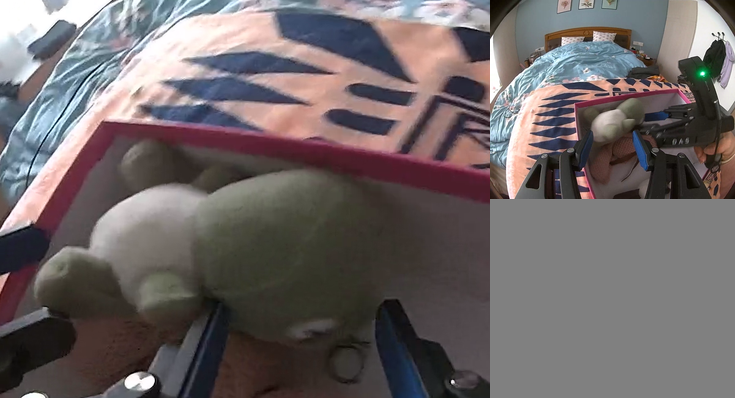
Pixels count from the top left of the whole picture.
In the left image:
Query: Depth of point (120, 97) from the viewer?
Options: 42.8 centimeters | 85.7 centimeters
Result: 42.8 centimeters
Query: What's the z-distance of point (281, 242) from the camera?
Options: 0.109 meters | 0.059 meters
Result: 0.109 meters
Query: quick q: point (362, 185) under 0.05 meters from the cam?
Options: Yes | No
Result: No
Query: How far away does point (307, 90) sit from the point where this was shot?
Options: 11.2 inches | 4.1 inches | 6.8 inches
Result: 11.2 inches
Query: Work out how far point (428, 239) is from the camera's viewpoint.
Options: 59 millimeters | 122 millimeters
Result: 122 millimeters
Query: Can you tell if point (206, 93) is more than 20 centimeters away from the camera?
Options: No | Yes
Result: Yes
